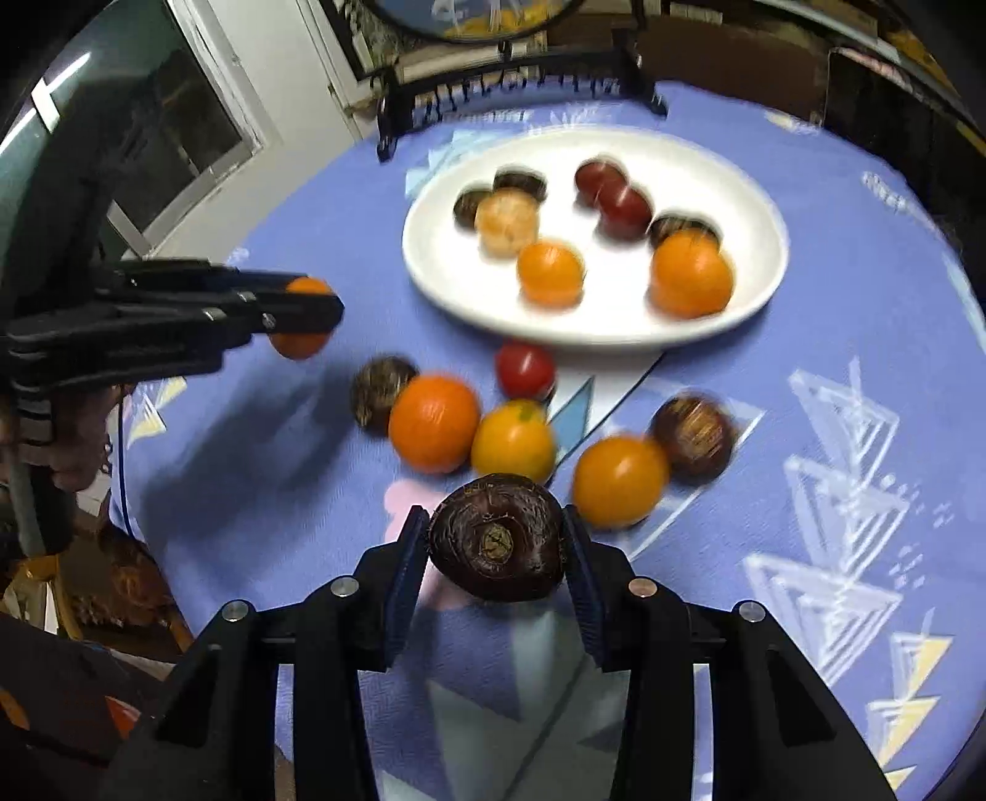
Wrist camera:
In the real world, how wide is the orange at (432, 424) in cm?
3.7
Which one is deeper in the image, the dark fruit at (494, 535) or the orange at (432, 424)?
orange
